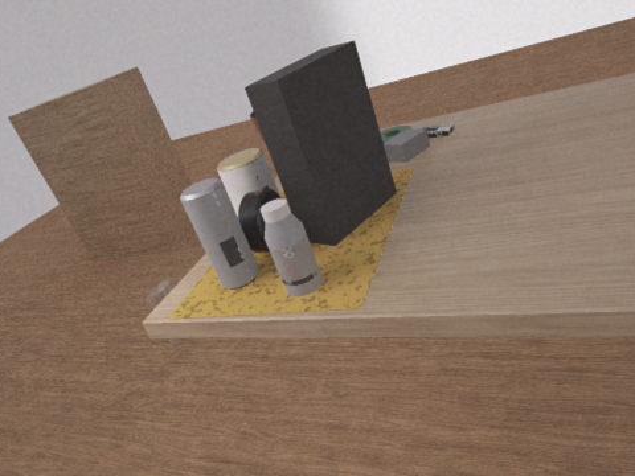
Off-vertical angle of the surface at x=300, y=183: 0°
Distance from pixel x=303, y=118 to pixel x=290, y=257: 6.5 inches
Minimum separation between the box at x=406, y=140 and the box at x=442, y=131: 1.0 inches
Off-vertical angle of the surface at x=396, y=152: 1°
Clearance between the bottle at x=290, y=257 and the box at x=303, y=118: 2.3 inches
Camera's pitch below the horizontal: 25°
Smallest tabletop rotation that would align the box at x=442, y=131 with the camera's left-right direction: 31°
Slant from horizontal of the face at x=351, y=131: 90°
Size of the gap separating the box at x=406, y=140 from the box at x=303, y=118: 4.1 inches
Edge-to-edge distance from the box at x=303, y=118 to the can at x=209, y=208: 2.8 inches
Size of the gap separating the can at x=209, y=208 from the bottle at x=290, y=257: 2.2 inches
